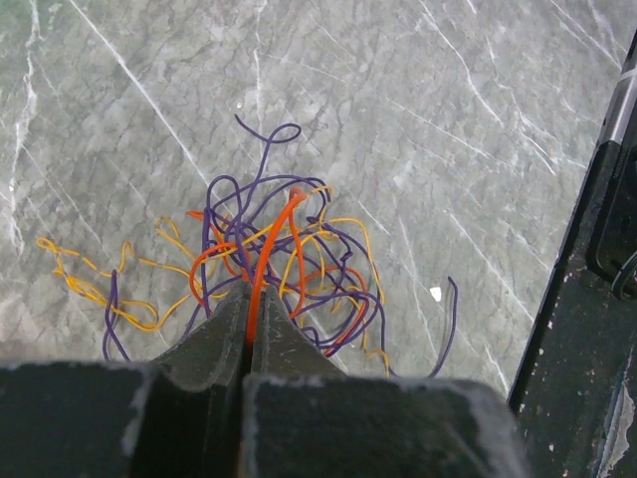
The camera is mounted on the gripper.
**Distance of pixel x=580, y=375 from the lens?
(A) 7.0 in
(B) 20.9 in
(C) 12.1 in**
C

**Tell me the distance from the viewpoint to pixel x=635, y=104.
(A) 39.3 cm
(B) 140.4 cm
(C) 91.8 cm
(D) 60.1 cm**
A

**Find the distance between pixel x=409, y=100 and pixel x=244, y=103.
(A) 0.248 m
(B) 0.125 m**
B

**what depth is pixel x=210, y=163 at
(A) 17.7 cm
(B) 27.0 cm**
B

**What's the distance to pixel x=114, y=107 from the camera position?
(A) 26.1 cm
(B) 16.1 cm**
A

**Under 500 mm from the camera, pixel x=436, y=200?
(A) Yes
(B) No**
A

